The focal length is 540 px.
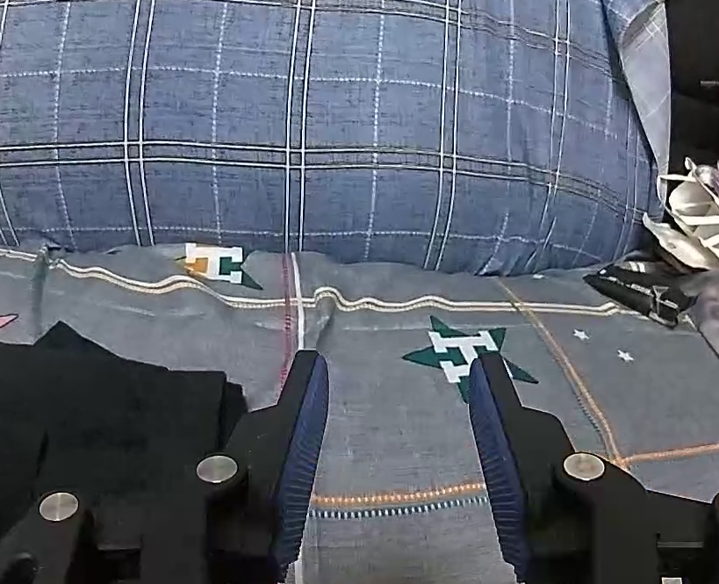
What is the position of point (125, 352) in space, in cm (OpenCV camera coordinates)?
(-16.4, 4.6, 35.6)

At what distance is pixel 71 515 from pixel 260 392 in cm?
28.3

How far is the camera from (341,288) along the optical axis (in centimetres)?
47.7

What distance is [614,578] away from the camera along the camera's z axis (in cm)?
5.8

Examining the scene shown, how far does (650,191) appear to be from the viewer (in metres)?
0.620

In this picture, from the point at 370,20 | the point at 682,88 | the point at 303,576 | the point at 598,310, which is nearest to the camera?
the point at 303,576

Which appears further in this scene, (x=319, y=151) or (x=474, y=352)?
(x=319, y=151)

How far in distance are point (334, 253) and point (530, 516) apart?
48.0 cm

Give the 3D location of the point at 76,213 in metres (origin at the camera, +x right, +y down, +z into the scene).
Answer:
(-0.272, -0.067, 0.464)

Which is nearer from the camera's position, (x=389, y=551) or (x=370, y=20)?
(x=389, y=551)

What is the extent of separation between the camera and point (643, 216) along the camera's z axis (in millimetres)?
628

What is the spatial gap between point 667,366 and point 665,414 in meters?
0.078

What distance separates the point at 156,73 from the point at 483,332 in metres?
0.372

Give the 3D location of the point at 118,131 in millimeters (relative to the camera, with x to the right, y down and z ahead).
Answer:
(-223, -140, 443)

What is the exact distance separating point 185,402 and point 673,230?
62.0cm

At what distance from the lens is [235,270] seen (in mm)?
491

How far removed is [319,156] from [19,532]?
0.466 m

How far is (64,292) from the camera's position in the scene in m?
0.398

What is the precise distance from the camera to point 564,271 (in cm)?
61.1

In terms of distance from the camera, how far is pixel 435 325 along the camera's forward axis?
1.479 feet

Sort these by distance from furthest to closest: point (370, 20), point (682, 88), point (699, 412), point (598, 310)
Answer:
point (682, 88) > point (598, 310) > point (370, 20) > point (699, 412)

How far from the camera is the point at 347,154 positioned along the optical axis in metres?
0.504

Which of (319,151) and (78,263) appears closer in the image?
(78,263)
